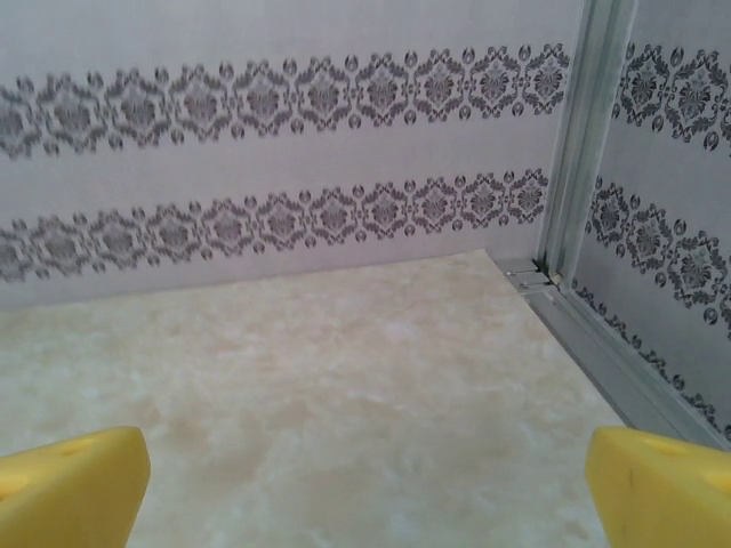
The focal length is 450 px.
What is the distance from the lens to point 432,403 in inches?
14.23

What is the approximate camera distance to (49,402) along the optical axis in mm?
366

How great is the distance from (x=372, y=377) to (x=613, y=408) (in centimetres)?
20.9

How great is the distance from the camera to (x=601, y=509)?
0.09m

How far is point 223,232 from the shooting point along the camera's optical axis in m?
0.50

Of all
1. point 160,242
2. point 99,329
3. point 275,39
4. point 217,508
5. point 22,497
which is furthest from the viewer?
point 160,242

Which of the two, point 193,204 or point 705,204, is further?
point 193,204

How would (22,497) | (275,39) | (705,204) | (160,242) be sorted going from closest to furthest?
(22,497) < (705,204) < (275,39) < (160,242)

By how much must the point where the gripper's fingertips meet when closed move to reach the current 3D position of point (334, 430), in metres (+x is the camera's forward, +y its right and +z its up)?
(0.247, -0.025, -0.080)

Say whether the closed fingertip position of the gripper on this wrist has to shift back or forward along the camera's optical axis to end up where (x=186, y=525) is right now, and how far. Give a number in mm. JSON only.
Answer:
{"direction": "forward", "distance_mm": 187}

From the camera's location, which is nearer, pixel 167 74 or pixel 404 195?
pixel 167 74

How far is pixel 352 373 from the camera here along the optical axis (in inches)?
15.41

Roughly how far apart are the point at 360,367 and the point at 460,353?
0.09 meters

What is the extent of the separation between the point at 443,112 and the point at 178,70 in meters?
0.26

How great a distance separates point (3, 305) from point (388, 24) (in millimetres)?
510

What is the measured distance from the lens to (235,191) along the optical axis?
18.84 inches

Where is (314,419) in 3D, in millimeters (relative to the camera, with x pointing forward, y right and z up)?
(350, -40, -110)

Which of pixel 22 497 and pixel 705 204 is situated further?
pixel 705 204

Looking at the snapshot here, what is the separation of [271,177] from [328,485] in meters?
0.31

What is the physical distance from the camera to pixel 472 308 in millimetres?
468

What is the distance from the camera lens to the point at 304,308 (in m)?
0.47

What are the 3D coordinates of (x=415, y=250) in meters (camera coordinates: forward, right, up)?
(0.553, 0.060, 0.035)

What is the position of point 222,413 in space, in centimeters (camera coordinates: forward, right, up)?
(35.6, -11.4, -10.7)

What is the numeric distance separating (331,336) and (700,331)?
32.9 centimetres

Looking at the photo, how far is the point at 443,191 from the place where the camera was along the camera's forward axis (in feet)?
1.70

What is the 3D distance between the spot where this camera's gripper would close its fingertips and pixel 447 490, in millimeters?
237

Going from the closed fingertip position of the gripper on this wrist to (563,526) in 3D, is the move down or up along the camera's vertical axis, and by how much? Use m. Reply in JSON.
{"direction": "down", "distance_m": 0.119}
